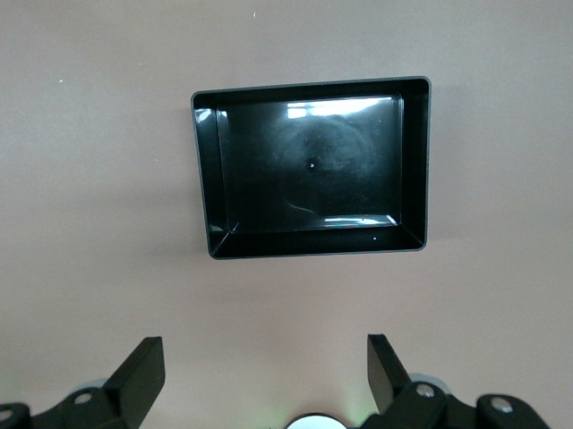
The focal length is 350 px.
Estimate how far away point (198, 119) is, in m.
0.495
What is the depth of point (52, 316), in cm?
67.3
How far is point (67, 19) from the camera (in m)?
0.540
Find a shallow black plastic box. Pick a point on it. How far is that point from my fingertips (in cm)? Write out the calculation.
Where the fingertips would meet: pixel (265, 341), depth ≈ 16.4 cm
Shallow black plastic box: pixel (313, 169), depth ≈ 58.2 cm
Ahead = object depth − fingertip depth = 58.2 − 16.4 = 41.8 cm
Right of the fingertips ≈ 5.3 cm
Down from the fingertips ≈ -13.8 cm
Straight-line distance = √(ahead² + right² + down²) = √(41.8² + 5.3² + (-13.8)²) = 44.3 cm
